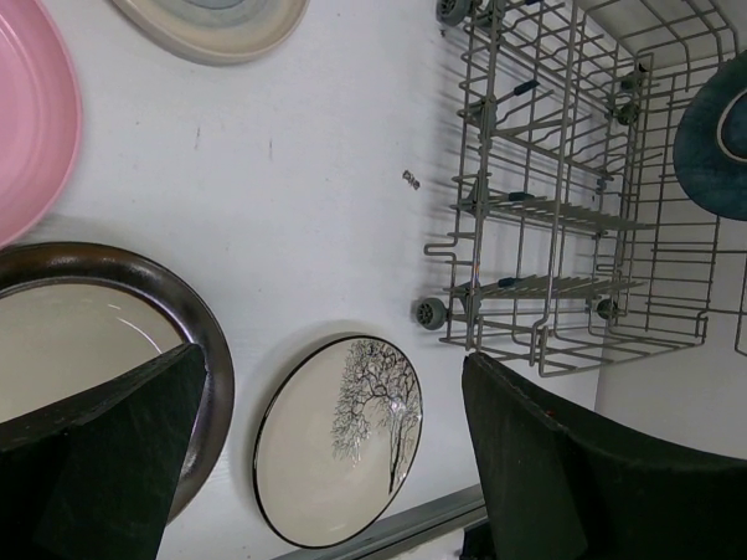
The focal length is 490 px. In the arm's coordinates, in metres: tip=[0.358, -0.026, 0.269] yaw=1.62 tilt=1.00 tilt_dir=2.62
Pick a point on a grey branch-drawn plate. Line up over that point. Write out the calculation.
Grey branch-drawn plate: pixel (338, 441)
Spot straight below the gripper: (115, 300)
Error right in the image ≈ 0.212 m
Error up in the image ≈ -0.158 m
Image right, in the arm's axes = (cos(yaw), sin(yaw)) = (cos(1.62), sin(1.62)) = (-0.049, 0.999)
Image up, in the arm's axes = (-sin(yaw), cos(yaw)) = (-0.999, -0.049)
Move = error right × image right + error up × image up = 0.212 × (-0.049, 0.999) + (-0.158) × (-0.999, -0.049) = (0.147, 0.220) m
New position = tip + move = (0.358, -0.026) + (0.147, 0.220) = (0.505, 0.194) m
Length of the move = √(0.147² + 0.220²) = 0.265 m
Lined up already (within 0.02 m)? 0.265 ≥ 0.02, so no
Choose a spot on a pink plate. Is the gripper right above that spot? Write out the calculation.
Pink plate: pixel (17, 108)
Spot straight below the gripper: (115, 300)
Error right in the image ≈ -0.050 m
Error up in the image ≈ 0.120 m
Image right, in the arm's axes = (cos(yaw), sin(yaw)) = (cos(1.62), sin(1.62)) = (-0.049, 0.999)
Image up, in the arm's axes = (-sin(yaw), cos(yaw)) = (-0.999, -0.049)
Move = error right × image right + error up × image up = -0.050 × (-0.049, 0.999) + 0.120 × (-0.999, -0.049) = (-0.117, -0.056) m
New position = tip + move = (0.358, -0.026) + (-0.117, -0.056) = (0.241, -0.082) m
Length of the move = √((-0.117)² + (-0.056)²) = 0.130 m
Lined up (within 0.02 m)? 0.130 ≥ 0.02, so no
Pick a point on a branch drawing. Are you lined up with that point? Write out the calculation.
Branch drawing: pixel (379, 388)
Spot straight below the gripper: (115, 300)
Error right in the image ≈ 0.261 m
Error up in the image ≈ -0.109 m
Image right, in the arm's axes = (cos(yaw), sin(yaw)) = (cos(1.62), sin(1.62)) = (-0.049, 0.999)
Image up, in the arm's axes = (-sin(yaw), cos(yaw)) = (-0.999, -0.049)
Move = error right × image right + error up × image up = 0.261 × (-0.049, 0.999) + (-0.109) × (-0.999, -0.049) = (0.096, 0.266) m
New position = tip + move = (0.358, -0.026) + (0.096, 0.266) = (0.454, 0.240) m
Length of the move = √(0.096² + 0.266²) = 0.283 m
Lined up (within 0.02 m)? 0.283 ≥ 0.02, so no
